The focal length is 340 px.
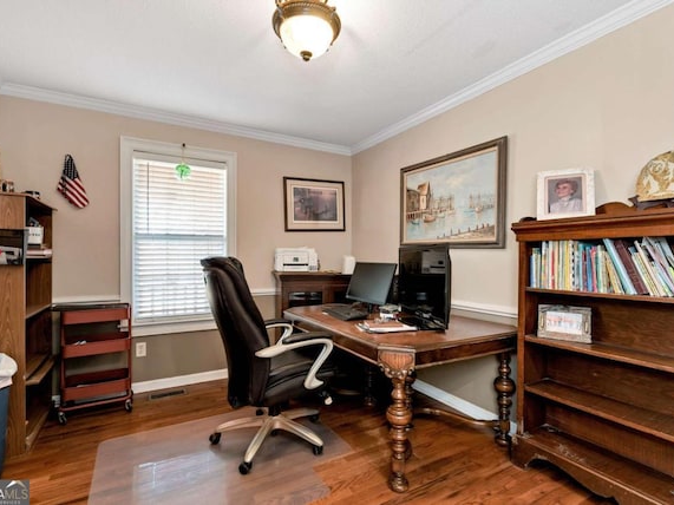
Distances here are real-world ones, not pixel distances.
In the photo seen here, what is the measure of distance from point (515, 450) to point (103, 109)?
3913mm

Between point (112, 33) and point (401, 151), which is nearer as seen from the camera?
point (112, 33)

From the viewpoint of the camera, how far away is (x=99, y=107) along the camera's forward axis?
287 centimetres

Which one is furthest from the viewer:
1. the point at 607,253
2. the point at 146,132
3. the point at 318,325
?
the point at 146,132

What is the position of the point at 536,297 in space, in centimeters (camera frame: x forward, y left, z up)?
(206, -118, -27)

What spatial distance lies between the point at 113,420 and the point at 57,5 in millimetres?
2609

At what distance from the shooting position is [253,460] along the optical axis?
200 centimetres

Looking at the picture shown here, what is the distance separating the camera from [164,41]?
6.71 ft

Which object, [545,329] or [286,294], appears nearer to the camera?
[545,329]

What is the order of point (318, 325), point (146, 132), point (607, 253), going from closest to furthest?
point (607, 253)
point (318, 325)
point (146, 132)

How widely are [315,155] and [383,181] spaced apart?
0.86 metres

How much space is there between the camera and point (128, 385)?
265 centimetres

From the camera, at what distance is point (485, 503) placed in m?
1.69

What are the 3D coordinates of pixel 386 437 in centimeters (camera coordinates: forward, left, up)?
(231, -33, -123)

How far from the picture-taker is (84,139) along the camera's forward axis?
284 centimetres

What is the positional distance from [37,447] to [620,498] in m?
3.20

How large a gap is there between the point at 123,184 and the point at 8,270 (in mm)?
1207

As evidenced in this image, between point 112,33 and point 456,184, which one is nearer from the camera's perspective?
point 112,33

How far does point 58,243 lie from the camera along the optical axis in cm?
275

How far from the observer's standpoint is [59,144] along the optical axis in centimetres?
275

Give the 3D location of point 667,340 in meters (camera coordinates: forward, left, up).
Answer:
(1.67, -1.58, -0.42)

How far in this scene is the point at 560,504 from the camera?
1.68 meters

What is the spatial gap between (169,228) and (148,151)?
0.70 m
